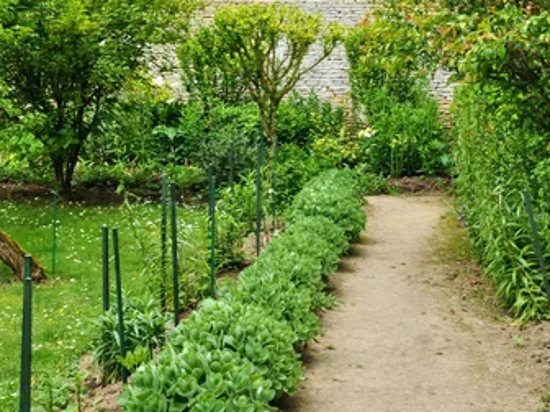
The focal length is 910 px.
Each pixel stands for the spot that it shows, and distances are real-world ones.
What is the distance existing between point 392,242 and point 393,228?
828mm

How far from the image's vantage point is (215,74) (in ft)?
46.0

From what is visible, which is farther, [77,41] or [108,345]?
[77,41]

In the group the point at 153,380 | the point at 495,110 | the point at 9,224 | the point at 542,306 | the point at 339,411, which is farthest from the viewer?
the point at 9,224

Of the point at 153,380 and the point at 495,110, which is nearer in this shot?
the point at 153,380

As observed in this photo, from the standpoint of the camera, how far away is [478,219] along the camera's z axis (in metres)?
8.35

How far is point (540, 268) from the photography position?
21.5ft

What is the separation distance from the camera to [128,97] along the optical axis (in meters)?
12.0

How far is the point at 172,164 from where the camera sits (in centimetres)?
1261

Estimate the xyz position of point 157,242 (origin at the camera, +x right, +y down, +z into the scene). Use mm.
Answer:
(-841, 263, 6557)

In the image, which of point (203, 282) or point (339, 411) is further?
point (203, 282)

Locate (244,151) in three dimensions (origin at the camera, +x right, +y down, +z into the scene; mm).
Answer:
(-383, -694, 11492)

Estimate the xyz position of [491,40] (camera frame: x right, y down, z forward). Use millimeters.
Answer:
(1657, -1269, 6921)

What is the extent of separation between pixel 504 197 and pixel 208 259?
8.16ft

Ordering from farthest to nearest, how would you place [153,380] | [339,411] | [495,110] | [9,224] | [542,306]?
1. [9,224]
2. [495,110]
3. [542,306]
4. [339,411]
5. [153,380]

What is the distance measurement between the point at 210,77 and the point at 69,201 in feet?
11.8

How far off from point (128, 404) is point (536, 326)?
338 cm

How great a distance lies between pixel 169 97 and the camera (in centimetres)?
1380

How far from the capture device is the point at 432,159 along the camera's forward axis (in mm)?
13332

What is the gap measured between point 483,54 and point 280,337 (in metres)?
3.02

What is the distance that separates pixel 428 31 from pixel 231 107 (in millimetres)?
5886

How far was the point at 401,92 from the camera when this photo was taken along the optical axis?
14438 mm

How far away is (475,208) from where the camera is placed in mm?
8506
